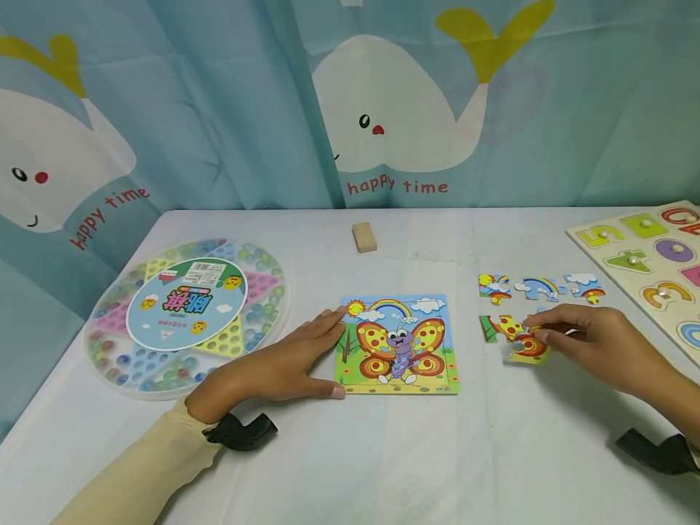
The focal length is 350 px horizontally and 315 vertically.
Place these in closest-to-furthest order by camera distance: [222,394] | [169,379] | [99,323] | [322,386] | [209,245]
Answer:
[222,394], [322,386], [169,379], [99,323], [209,245]

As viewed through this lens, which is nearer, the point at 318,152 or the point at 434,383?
the point at 434,383

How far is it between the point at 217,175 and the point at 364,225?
0.898 feet

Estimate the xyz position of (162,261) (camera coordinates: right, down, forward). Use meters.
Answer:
(-0.301, -0.001, 0.573)

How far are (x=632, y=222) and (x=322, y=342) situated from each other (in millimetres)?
523

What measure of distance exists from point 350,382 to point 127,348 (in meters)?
0.299

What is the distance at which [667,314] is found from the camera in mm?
422

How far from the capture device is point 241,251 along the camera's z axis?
57.4cm

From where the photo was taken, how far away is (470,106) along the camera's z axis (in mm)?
434

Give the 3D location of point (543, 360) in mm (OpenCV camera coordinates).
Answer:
(223, 126, 388)

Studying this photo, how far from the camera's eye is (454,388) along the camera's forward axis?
0.396 m

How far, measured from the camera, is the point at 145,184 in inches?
25.62

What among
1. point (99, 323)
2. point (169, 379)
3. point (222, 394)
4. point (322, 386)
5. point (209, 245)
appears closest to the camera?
point (222, 394)

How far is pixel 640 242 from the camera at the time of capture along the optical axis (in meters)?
0.500

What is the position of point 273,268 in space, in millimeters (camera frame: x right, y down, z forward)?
(-118, 11, 543)

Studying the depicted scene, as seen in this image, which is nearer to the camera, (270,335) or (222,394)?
(222,394)

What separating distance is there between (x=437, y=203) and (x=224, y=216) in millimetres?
393

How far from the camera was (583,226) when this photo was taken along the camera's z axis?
53.7 cm

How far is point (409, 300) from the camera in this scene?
1.582 ft

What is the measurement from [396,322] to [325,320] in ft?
0.310

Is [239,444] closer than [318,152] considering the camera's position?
Yes

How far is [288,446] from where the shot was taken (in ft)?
1.264

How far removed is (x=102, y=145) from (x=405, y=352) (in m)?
0.588
